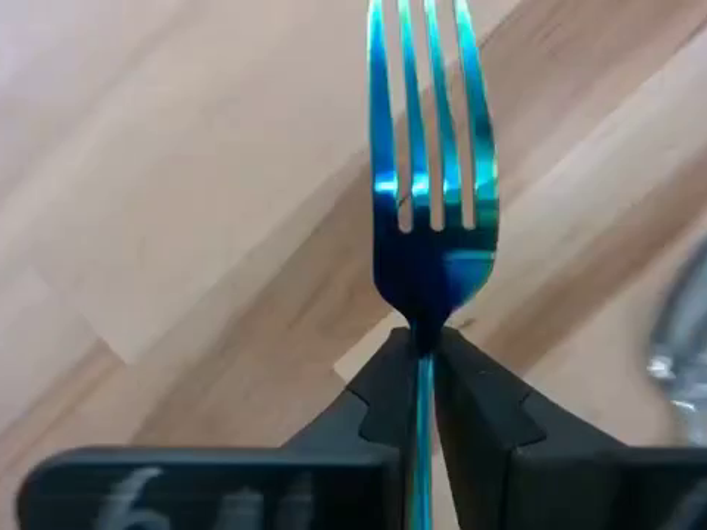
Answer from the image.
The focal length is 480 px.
What's the camera's distance to the spot at pixel 314,195? Use cm. Return JSON.
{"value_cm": 15.0}
Please estimate how far the spot at pixel 251,405 lies from the spot at pixel 376,364. Use cm. Return JSON.
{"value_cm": 8.4}
Order the spot at pixel 376,364 and the spot at pixel 261,124 by distance to the camera: which is closest? Return JSON.
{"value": "spot at pixel 376,364"}
I want to know how far the spot at pixel 139,427 is from the camera. Use cm. Return JSON.
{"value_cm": 15.7}
From this vantage point, how far off is the spot at pixel 650,358? Use cm. Return JSON.
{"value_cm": 14.6}
